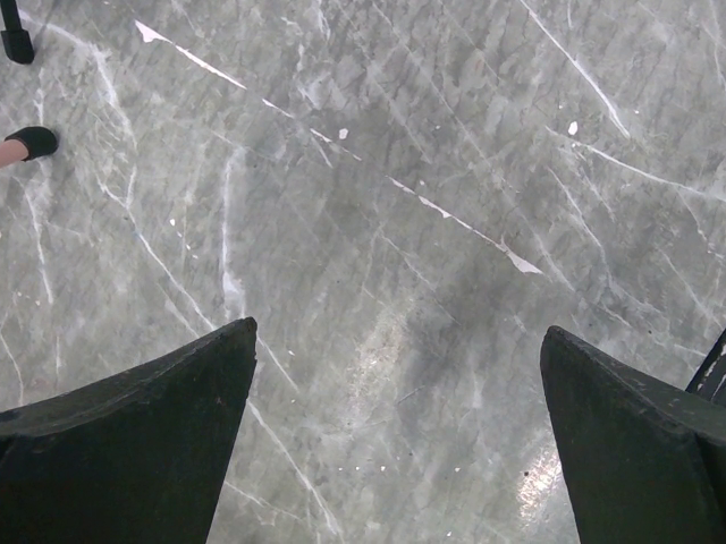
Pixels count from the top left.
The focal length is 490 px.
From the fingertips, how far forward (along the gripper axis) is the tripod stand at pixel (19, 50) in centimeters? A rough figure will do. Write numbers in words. twenty-five centimetres
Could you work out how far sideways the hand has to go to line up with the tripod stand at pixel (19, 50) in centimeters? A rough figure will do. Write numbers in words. twenty-seven centimetres left
